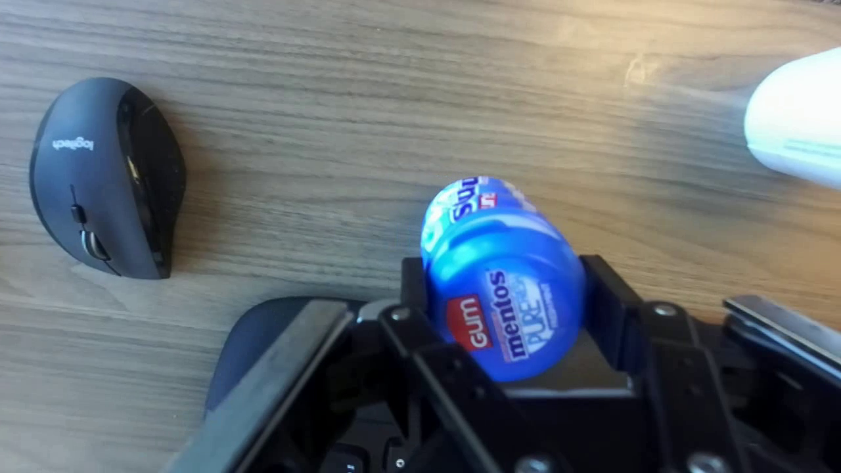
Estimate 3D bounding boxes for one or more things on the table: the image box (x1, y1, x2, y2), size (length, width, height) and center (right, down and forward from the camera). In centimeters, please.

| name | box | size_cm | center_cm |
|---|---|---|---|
| black computer mouse | [30, 78, 186, 279] | [9.9, 6.3, 3.8] | [-15.9, -2.9, 24.9] |

